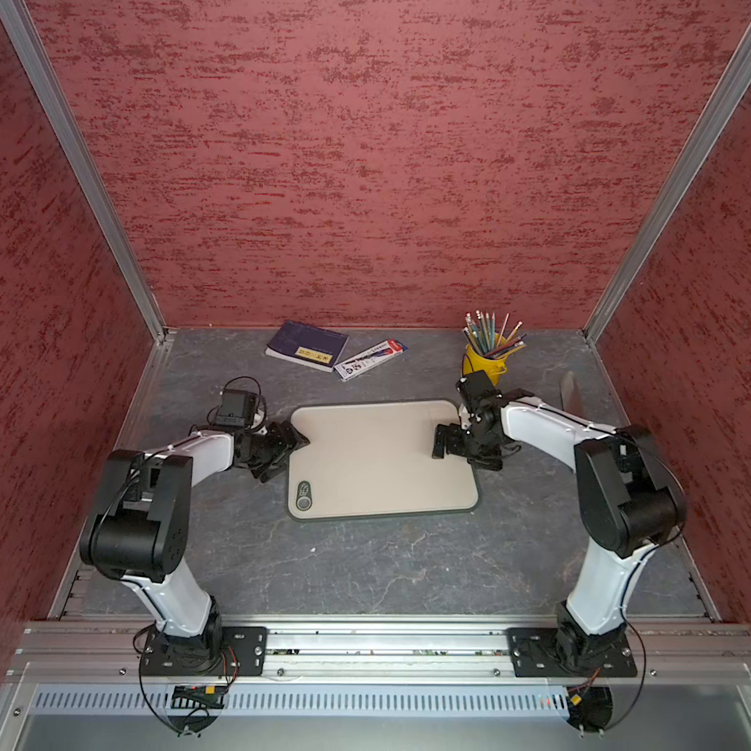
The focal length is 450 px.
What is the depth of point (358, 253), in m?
1.078
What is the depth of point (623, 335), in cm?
114.9
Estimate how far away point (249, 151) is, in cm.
89.0
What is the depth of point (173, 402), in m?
1.085
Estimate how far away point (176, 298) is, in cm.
119.3
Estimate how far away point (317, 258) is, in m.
1.095
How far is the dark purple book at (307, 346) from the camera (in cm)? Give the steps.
Opposite edges: (273, 337), (341, 354)
True span ≈ 18.9 cm
Span in the image = √((341 − 273)² + (354 − 337)²) = 70 px
Depth = focal length × true span / span in the image = 450 × 18.9 / 70 = 121.5 cm
